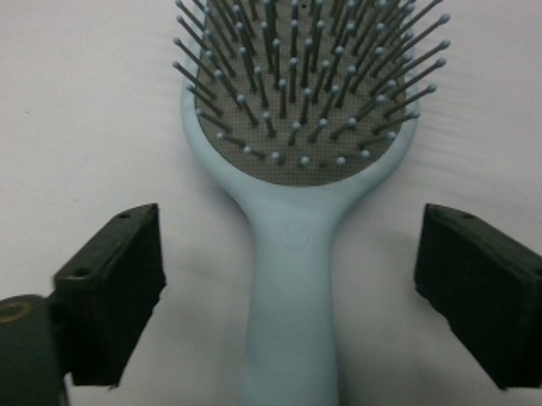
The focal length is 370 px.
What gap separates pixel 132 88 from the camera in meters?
0.132

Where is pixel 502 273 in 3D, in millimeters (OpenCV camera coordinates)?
(41, 12, 66)

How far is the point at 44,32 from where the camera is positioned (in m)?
0.139

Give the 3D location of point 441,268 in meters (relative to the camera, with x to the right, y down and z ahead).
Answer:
(0.038, 0.015, 0.084)

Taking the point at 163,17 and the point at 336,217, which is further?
the point at 163,17

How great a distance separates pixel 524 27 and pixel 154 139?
0.140m

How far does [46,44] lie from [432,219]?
149 millimetres

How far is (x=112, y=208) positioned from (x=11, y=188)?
3.7 cm

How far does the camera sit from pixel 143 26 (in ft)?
0.455

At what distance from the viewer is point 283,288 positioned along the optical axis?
97mm

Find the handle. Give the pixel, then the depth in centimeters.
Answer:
[292, 286], 9.7 centimeters

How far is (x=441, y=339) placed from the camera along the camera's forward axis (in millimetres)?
112

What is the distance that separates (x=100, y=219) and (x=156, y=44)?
0.068 m

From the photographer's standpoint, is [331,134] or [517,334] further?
[331,134]

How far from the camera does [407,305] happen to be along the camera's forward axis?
0.114 m

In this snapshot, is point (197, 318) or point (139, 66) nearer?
point (197, 318)

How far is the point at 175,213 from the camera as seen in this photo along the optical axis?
4.74 inches

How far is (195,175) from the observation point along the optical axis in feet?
0.407
